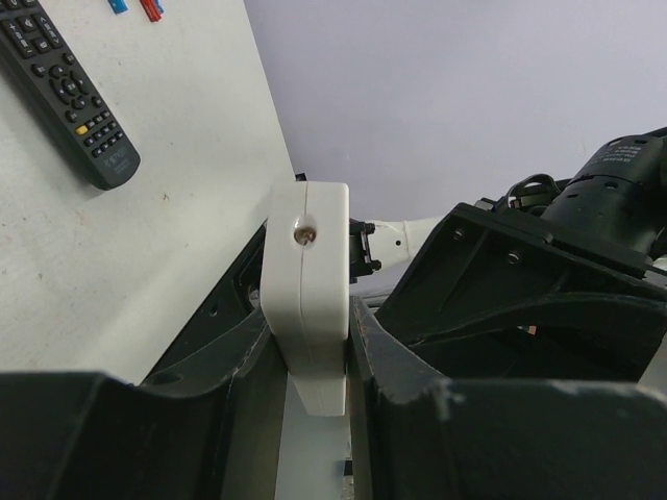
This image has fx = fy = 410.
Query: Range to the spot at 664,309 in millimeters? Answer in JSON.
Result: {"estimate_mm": 149}
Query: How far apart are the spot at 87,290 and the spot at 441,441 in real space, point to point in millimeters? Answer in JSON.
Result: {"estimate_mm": 291}
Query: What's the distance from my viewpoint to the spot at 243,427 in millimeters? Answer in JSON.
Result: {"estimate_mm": 72}
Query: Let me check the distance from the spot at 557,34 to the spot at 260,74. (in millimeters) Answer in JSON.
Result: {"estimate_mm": 493}
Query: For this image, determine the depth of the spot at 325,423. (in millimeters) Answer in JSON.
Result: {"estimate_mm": 724}
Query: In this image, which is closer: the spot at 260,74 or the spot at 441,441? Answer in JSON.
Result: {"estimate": "spot at 441,441"}
